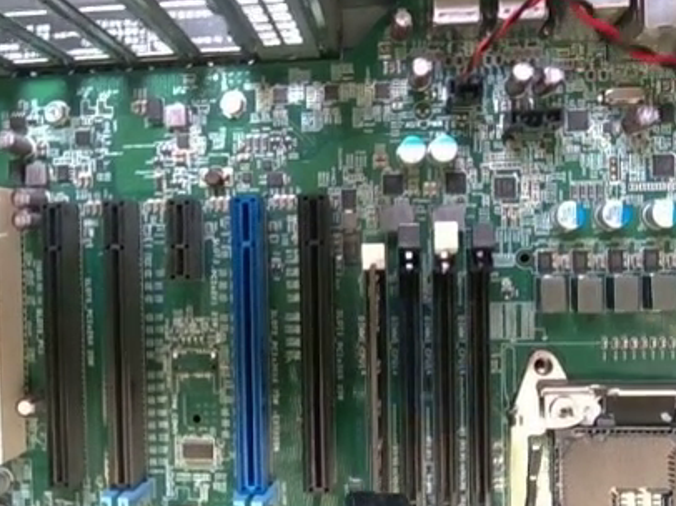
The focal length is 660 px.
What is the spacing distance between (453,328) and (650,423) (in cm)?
6.5

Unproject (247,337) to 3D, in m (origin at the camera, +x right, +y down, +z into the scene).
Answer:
(-0.028, 0.026, 0.199)

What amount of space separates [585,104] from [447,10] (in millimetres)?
51

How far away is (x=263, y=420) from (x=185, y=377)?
3.0cm

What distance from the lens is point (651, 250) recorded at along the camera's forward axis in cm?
19.5

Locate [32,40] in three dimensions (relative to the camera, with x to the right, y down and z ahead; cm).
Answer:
(-8.8, -6.1, 18.7)

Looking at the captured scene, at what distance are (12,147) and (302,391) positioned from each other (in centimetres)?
11.8

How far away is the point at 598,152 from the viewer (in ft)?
0.650

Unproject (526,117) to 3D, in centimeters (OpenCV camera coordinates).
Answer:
(5.5, -3.9, 19.1)

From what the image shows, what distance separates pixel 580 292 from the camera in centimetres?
19.2

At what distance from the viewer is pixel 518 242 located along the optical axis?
0.200 metres

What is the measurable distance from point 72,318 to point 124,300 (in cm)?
1.9

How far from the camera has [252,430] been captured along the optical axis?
199 millimetres

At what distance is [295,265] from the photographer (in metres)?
0.205

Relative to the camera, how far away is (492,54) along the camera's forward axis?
20.1cm

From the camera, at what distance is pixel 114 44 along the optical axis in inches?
7.58

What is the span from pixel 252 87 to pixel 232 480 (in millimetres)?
125

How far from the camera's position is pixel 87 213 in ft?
0.692
